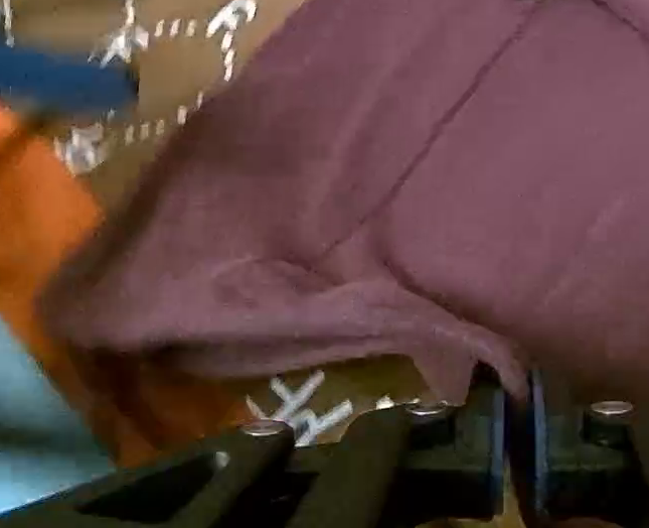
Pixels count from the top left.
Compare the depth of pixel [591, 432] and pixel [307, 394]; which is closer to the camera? Pixel [591, 432].
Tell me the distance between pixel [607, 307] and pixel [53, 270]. Approx. 23.0cm.
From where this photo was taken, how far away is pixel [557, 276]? Approx. 22.2cm.
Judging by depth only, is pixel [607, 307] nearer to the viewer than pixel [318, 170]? Yes.
